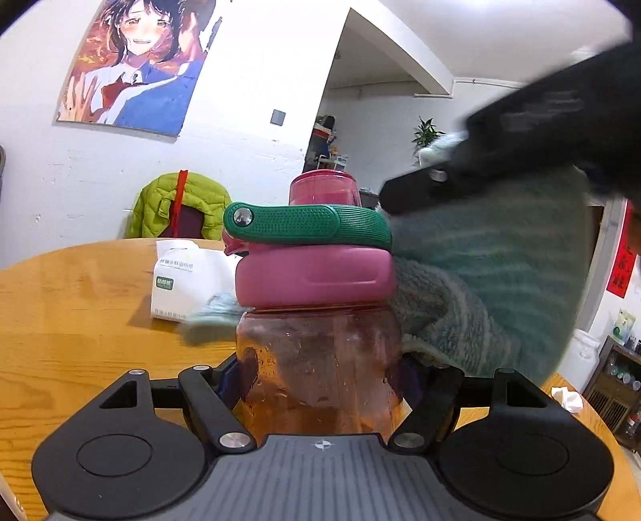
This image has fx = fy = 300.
In this photo, of the point at column 372, row 336 and the point at column 149, row 103, the more distant one is the point at column 149, row 103.
In this photo, of the point at column 345, row 32 and the point at column 370, row 137, the more distant one is the point at column 370, row 137.
In this photo, of the point at column 325, row 128 and the point at column 306, row 95, the more distant one is the point at column 325, row 128.
The real-world distance between the point at column 149, row 103 and the point at column 345, row 32 is approximately 7 feet.
